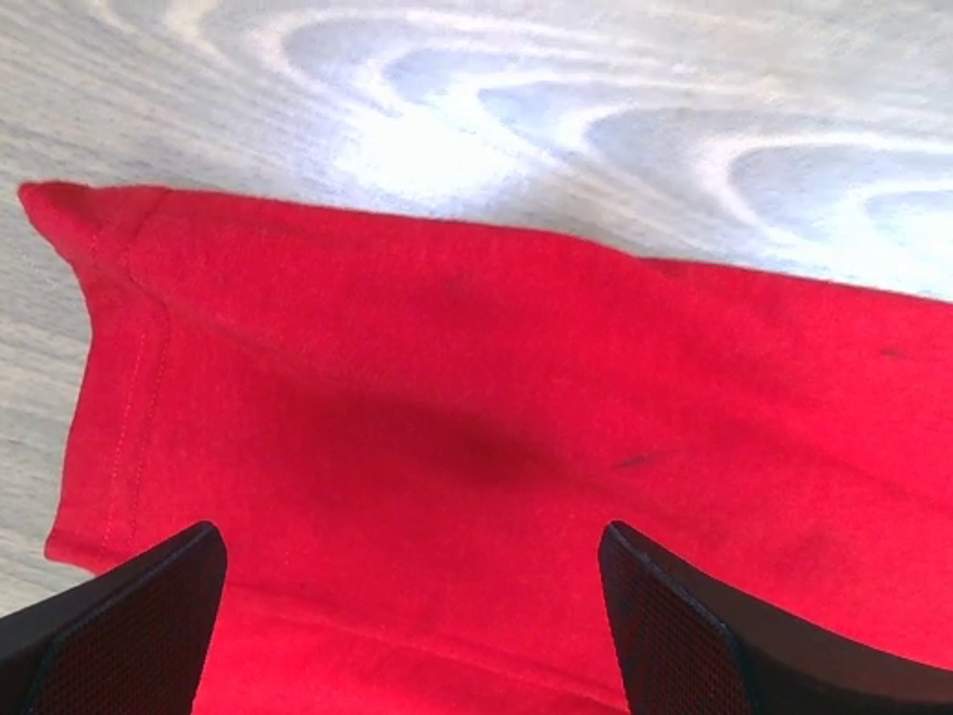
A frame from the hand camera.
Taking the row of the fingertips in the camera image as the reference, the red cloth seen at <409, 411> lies above it.
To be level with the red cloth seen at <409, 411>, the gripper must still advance 5cm.
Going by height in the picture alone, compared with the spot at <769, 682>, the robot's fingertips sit higher.
